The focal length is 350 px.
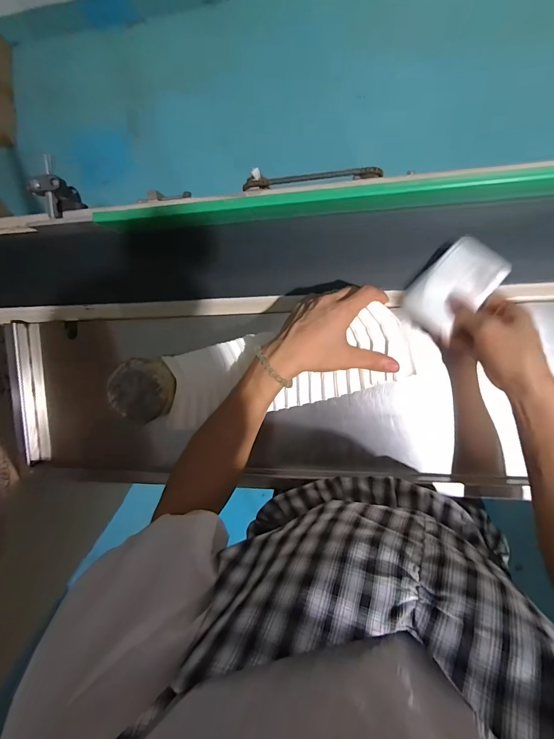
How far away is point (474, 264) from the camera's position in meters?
0.404

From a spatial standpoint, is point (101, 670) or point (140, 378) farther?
point (140, 378)

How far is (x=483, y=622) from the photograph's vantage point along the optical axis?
21.5 cm

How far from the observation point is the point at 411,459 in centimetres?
47.5

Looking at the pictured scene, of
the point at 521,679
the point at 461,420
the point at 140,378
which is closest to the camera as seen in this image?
the point at 521,679

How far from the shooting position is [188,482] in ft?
1.233

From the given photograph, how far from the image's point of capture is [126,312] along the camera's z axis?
54.8 centimetres

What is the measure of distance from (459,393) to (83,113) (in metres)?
1.844

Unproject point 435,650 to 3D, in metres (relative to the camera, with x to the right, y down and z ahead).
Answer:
(0.095, 0.168, 0.210)

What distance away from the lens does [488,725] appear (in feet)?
0.579

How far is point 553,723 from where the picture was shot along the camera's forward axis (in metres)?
0.173

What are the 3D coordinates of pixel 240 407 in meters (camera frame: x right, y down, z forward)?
(-0.038, 0.040, 0.369)

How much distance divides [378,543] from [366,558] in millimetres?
18

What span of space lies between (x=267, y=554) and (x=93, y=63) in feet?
6.425

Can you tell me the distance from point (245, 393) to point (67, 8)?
196.4cm

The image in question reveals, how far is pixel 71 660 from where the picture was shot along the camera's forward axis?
0.709 feet

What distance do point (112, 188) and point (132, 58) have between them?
0.480 meters

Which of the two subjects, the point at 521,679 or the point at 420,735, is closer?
the point at 420,735

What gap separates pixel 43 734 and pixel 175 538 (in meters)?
0.120

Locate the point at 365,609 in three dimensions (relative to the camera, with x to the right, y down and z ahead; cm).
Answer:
(5.7, 15.6, 22.8)

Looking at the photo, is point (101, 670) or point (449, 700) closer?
point (449, 700)

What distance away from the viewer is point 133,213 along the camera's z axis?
17.43 inches

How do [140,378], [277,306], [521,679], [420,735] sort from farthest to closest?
[277,306] → [140,378] → [521,679] → [420,735]
